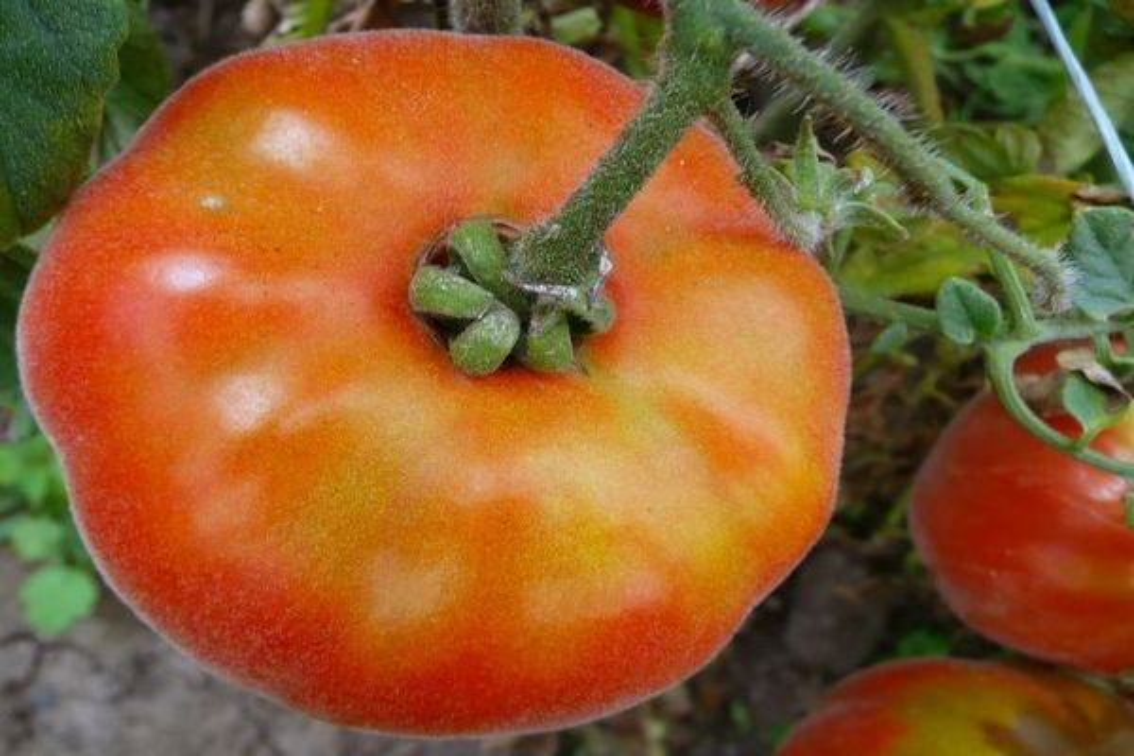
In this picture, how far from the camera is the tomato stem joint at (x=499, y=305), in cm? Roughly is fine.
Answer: ~33 centimeters.
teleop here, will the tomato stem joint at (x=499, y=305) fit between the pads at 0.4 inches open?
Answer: No.
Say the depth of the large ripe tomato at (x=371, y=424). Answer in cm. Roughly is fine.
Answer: ~31 centimeters.
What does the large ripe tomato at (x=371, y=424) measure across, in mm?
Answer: ~110 millimeters.
